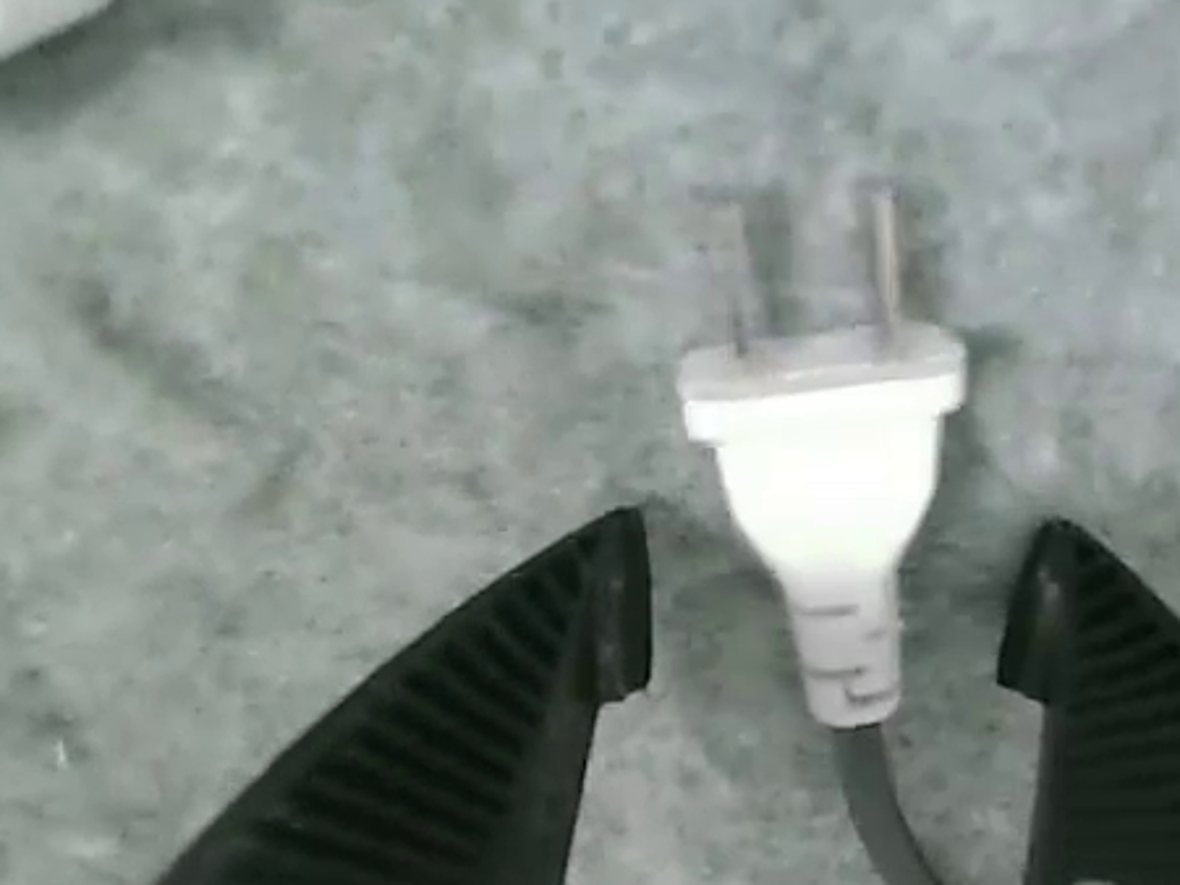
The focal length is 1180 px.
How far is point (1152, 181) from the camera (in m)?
0.11
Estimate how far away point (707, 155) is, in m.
0.11
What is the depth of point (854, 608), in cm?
12.0
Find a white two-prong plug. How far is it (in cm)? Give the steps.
Pixel: (820, 422)
Opposite edges: (729, 505), (961, 402)
Apparent size = √((961 - 729)² + (505 - 402)²) = 254 px
Actual size ≈ 2.4 cm
Distance = focal length · actual size / apparent size = 1180 · 2.4 / 254 = 11.1 cm
